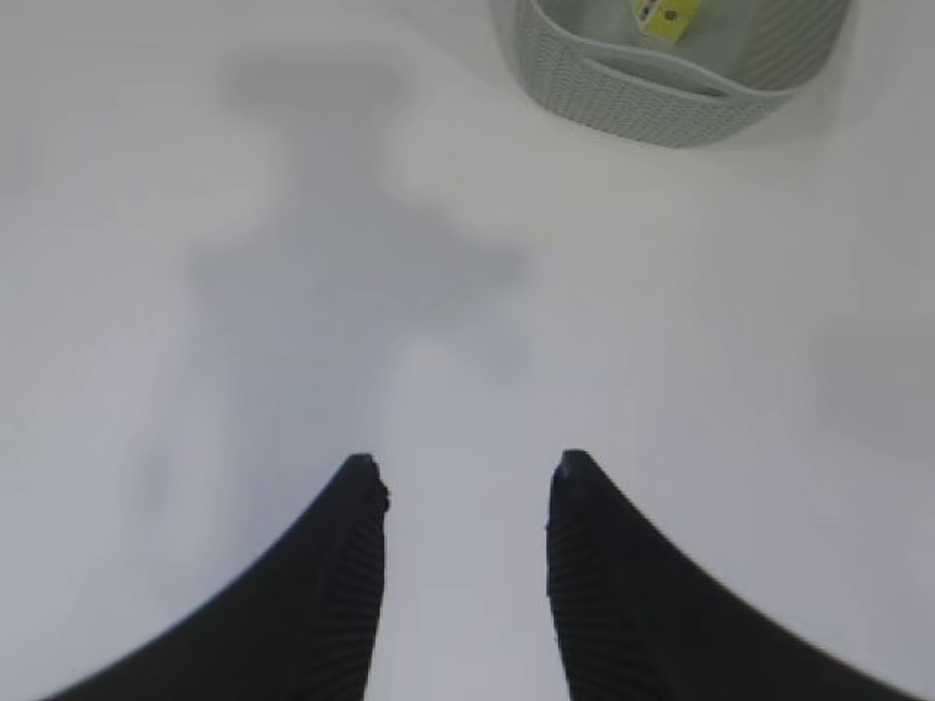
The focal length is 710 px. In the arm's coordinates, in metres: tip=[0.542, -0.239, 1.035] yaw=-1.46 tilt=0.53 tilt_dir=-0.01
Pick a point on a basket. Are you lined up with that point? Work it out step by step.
Basket: at (748, 54)
Spot straight below the gripper: (420, 420)
Gap right in the picture ≈ 0.185 m
Gap up in the picture ≈ 0.203 m
Picture right, in the arm's axes = (cos(yaw), sin(yaw)) = (cos(-1.46), sin(-1.46)) = (0.111, -0.994)
Picture up, in the arm's axes = (-sin(yaw), cos(yaw)) = (0.994, 0.111)
Move = gap right × picture right + gap up × picture up = 0.185 × (0.111, -0.994) + 0.203 × (0.994, 0.111) = (0.222, -0.161) m
Goal = tip + move = (0.542, -0.239) + (0.222, -0.161) = (0.764, -0.400) m
Length of the move = √(0.222² + (-0.161)²) = 0.274 m
Lined up (within 0.02 m)? 0.274 ≥ 0.02, so no
